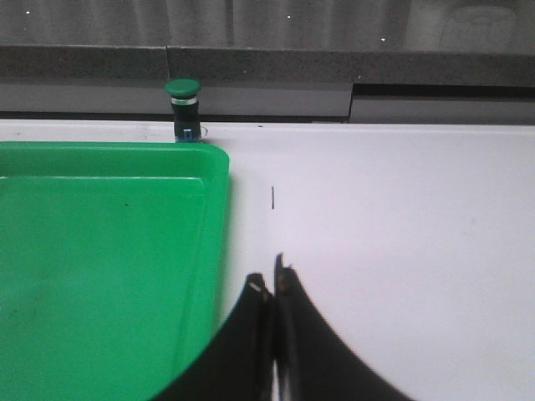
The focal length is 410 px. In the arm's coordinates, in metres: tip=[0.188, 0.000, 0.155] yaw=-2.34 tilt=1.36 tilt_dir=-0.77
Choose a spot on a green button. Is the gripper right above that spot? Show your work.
Green button: at (179, 88)
Spot straight below the gripper: below the image
Gap right in the image ≈ -0.093 m
Gap up in the image ≈ 0.342 m
Image right, in the arm's axes = (cos(yaw), sin(yaw)) = (cos(-2.34), sin(-2.34)) = (-0.696, -0.718)
Image up, in the arm's axes = (-sin(yaw), cos(yaw)) = (0.718, -0.696)
Move = gap right * image right + gap up * image up = -0.093 * (-0.696, -0.718) + 0.342 * (0.718, -0.696) = (0.310, -0.171) m
Target = tip + move = (0.188, 0.000) + (0.310, -0.171) = (0.498, -0.171) m
Distance to move = sqrt(0.310^2 + (-0.171)^2) = 0.354 m
Lined up (within 0.02 m)? 0.354 >= 0.02, so no
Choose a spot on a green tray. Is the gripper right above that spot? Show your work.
Green tray: at (112, 225)
Spot straight below the gripper: below the image
Gap right in the image ≈ -0.139 m
Gap up in the image ≈ 0.205 m
Image right, in the arm's axes = (cos(yaw), sin(yaw)) = (cos(-2.34), sin(-2.34)) = (-0.696, -0.718)
Image up, in the arm's axes = (-sin(yaw), cos(yaw)) = (0.718, -0.696)
Move = gap right * image right + gap up * image up = -0.139 * (-0.696, -0.718) + 0.205 * (0.718, -0.696) = (0.244, -0.043) m
Target = tip + move = (0.188, 0.000) + (0.244, -0.043) = (0.432, -0.043) m
Distance to move = sqrt(0.244^2 + (-0.043)^2) = 0.248 m
Lined up (within 0.02 m)? 0.248 >= 0.02, so no
